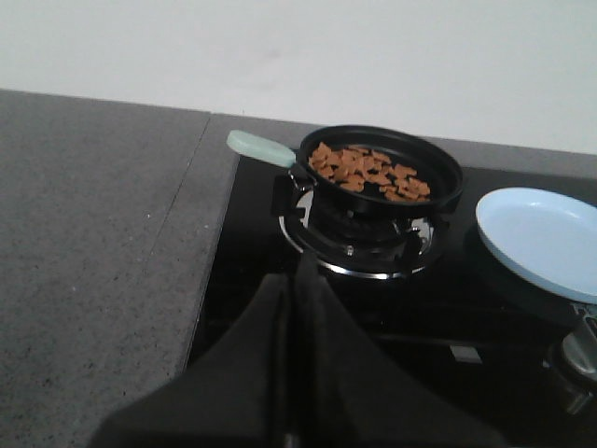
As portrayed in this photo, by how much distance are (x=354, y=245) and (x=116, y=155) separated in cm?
33.5

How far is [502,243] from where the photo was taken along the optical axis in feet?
1.647

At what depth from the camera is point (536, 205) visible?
0.567 m

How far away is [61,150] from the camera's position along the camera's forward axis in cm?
58.6

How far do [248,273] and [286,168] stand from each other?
0.670 feet

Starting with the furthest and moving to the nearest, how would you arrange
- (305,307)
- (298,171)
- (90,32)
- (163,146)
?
1. (90,32)
2. (163,146)
3. (298,171)
4. (305,307)

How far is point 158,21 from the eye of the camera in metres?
0.657

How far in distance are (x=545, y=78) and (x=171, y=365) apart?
0.657 metres

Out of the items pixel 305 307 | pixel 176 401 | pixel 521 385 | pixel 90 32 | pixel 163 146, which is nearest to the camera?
pixel 176 401

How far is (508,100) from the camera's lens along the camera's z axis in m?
0.712

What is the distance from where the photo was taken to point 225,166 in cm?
59.6

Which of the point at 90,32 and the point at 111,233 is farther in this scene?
the point at 90,32

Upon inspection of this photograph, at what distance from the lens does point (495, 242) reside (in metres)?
0.472

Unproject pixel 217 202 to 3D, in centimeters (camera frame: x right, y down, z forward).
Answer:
(-9.4, -0.1, 52.9)

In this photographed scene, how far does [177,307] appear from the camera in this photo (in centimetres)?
39.2

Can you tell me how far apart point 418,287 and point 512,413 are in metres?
0.131

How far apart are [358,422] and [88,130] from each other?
2.185 feet

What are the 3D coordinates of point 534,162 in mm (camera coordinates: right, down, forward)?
(360, -62, 704)

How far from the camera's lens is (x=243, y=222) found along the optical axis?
496 mm

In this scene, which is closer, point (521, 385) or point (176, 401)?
point (176, 401)

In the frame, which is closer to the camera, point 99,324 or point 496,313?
point 99,324

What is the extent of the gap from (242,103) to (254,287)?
0.391m

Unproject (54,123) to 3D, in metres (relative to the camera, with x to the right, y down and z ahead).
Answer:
(-0.341, -0.111, 0.644)
